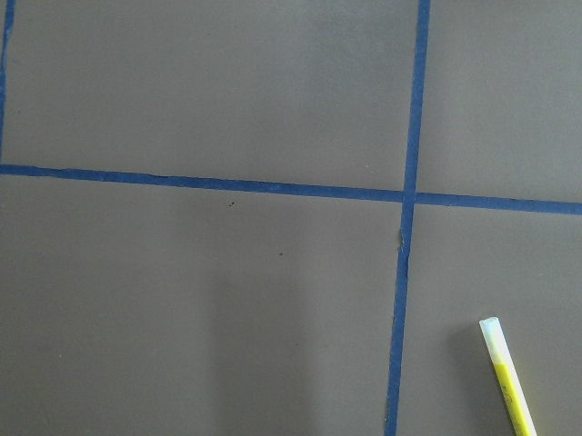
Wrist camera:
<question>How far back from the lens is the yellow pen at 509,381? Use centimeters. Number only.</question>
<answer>35.2</answer>
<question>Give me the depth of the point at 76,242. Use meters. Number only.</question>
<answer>0.404</answer>
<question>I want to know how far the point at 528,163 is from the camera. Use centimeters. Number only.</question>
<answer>36.3</answer>
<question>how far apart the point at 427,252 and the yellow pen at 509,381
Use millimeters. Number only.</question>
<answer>125</answer>
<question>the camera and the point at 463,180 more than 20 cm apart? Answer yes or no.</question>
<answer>Yes</answer>
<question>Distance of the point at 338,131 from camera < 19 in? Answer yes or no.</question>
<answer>Yes</answer>
